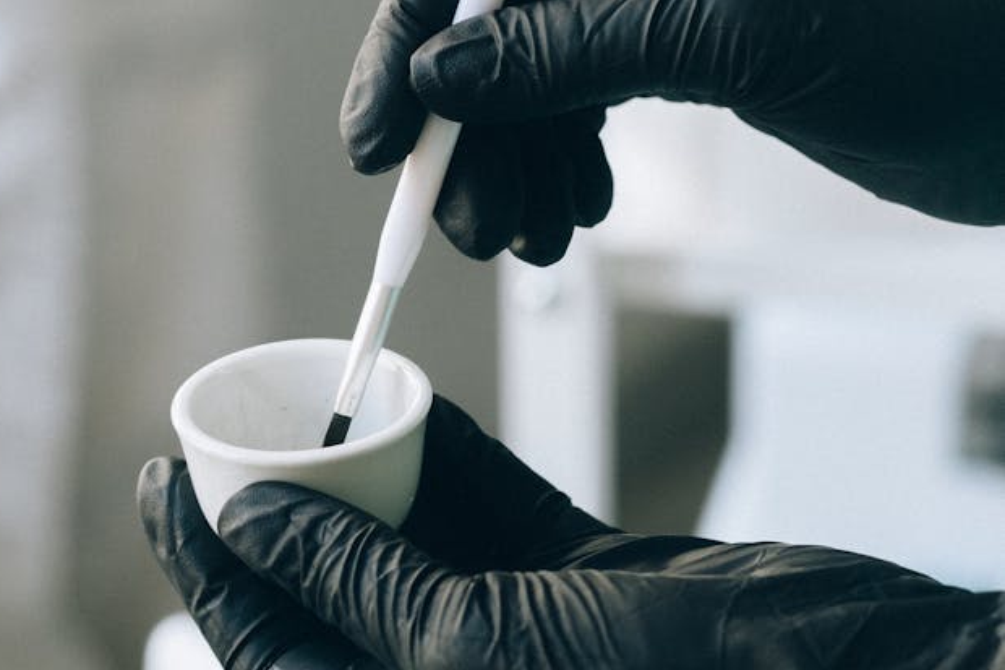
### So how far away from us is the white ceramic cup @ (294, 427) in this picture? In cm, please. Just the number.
72.8

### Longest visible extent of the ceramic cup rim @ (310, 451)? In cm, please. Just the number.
5.7

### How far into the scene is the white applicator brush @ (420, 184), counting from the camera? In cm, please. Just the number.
70.7

